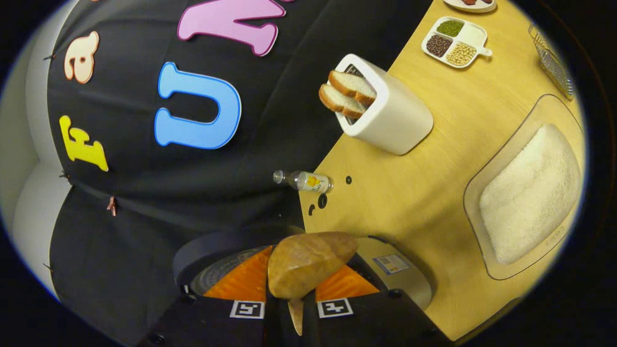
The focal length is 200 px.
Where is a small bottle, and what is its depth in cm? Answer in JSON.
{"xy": [304, 180], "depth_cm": 59.9}
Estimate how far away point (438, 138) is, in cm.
31.0
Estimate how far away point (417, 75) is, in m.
0.368
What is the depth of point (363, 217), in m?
0.471
